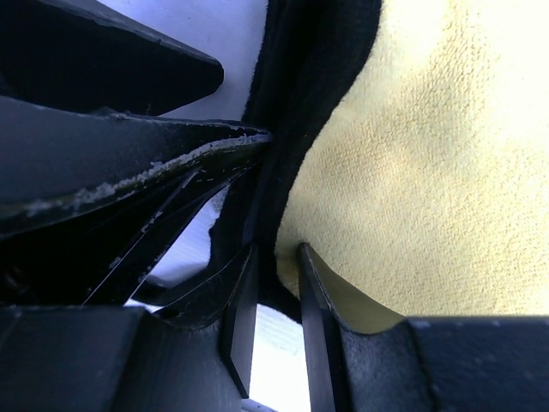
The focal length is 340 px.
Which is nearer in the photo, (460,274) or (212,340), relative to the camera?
(212,340)

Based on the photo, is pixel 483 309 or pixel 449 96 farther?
pixel 483 309

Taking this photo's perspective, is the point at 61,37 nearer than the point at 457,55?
Yes

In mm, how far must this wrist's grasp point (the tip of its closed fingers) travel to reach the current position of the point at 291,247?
7

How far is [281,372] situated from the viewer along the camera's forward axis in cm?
19.8

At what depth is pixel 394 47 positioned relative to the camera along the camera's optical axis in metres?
0.100

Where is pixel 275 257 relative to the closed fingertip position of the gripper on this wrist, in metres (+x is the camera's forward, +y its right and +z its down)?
(0.001, -0.001, 0.003)

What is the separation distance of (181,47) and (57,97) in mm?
37

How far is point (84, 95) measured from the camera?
0.283ft

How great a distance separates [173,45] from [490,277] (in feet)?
0.470

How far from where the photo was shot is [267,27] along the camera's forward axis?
0.375 feet

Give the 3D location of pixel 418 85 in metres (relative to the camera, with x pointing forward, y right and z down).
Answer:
(0.105, 0.043, -0.040)

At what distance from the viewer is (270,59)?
0.108 m

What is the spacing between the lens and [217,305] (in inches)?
3.14

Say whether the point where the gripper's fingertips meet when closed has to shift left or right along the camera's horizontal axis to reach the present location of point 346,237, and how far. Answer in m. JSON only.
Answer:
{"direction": "right", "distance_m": 0.028}

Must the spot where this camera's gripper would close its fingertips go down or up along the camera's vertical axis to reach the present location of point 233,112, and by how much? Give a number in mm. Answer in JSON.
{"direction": "up", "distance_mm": 56}

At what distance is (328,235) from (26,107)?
0.370 ft

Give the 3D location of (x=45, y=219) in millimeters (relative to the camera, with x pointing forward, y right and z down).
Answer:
(40, -28, 1)

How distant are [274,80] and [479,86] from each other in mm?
64

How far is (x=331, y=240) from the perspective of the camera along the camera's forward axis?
14.1cm

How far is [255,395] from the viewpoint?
210mm

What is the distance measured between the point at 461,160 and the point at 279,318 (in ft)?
0.378

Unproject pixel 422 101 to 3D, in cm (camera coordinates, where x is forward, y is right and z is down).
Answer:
(10.7, 4.5, -3.5)

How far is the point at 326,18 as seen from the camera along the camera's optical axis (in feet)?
0.317

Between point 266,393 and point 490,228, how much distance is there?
161 mm

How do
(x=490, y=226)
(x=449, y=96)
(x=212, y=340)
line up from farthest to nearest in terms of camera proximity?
(x=490, y=226), (x=449, y=96), (x=212, y=340)

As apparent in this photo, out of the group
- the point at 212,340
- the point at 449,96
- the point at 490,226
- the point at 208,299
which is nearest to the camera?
the point at 212,340
